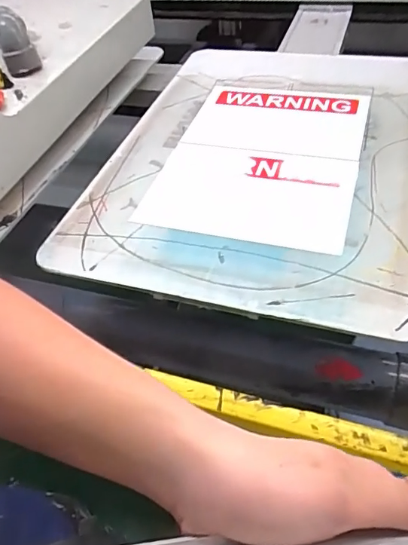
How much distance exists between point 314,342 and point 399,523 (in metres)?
0.638

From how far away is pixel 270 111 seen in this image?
41.99 inches

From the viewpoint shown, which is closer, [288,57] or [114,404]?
[114,404]

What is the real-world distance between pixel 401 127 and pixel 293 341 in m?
0.512

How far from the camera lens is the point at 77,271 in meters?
0.726

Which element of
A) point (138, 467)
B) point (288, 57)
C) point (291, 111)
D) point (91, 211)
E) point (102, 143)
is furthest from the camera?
point (102, 143)

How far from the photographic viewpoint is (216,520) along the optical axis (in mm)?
209

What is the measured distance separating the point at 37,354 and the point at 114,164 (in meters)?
0.748

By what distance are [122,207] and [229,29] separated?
1.344 m

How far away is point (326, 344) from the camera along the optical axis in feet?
2.674

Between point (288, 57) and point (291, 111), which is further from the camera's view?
point (288, 57)

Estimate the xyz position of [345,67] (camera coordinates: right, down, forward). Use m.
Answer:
(0.360, -0.523, 1.191)

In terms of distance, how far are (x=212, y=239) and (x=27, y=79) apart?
50.7 centimetres

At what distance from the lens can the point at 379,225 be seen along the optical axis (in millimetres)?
757

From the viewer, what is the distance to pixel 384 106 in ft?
3.418

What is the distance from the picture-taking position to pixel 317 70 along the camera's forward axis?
3.944 ft

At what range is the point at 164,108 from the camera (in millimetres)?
1102

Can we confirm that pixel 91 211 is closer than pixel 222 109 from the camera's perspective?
Yes

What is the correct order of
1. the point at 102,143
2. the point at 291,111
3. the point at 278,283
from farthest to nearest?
the point at 102,143, the point at 291,111, the point at 278,283

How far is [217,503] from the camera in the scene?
0.670 feet

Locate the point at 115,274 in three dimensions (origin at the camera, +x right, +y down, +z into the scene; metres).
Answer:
(-0.138, 0.002, 0.717)

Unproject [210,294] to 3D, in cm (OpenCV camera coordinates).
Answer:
(0.9, 3.1, 66.5)

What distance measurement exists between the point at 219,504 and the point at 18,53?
3.117 feet
